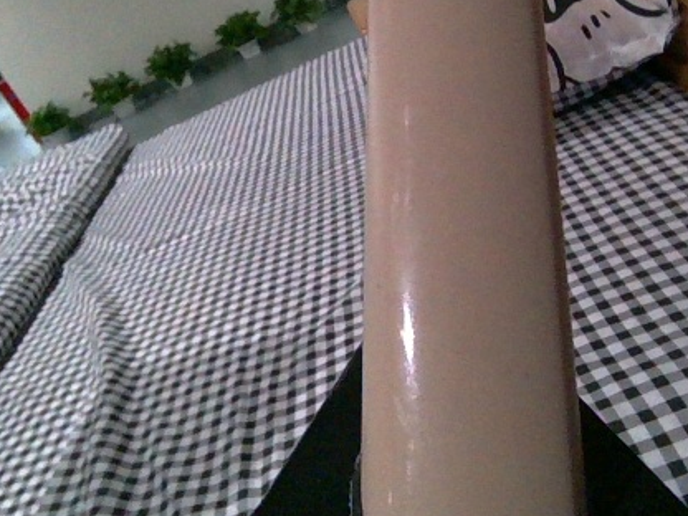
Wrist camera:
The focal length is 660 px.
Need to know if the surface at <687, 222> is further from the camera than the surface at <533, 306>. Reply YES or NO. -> YES
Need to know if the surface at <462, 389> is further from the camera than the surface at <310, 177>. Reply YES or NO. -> NO
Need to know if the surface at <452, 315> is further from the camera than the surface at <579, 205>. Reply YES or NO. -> NO
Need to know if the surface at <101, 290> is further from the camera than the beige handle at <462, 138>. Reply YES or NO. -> YES
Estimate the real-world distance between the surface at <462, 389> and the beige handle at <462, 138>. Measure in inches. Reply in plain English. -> 1.2 inches or so.
